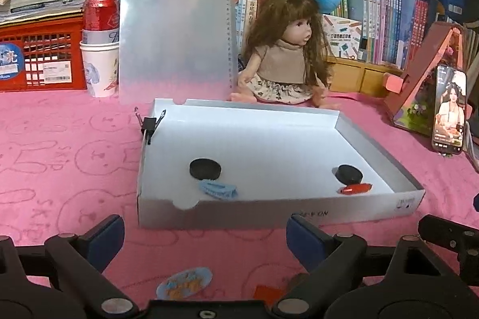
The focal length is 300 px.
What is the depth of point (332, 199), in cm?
25.1
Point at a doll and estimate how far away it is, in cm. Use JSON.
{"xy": [284, 62], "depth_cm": 56.1}
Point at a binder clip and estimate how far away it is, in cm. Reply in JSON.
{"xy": [148, 126], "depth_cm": 34.5}
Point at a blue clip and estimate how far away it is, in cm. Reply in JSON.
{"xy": [218, 189], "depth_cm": 28.8}
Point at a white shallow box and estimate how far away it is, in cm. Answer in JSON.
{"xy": [362, 207], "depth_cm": 26.3}
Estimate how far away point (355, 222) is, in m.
0.272
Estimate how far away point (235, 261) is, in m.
0.226
